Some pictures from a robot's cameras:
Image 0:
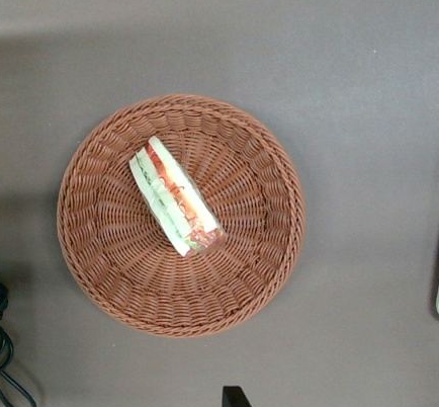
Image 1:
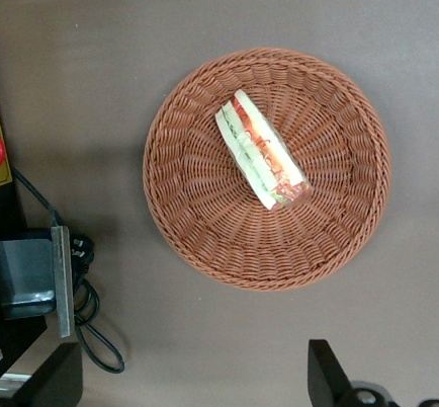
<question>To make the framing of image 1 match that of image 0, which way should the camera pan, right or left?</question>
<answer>Right</answer>
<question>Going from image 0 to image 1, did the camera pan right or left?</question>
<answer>Left</answer>
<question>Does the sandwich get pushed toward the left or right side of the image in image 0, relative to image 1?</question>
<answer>Left</answer>
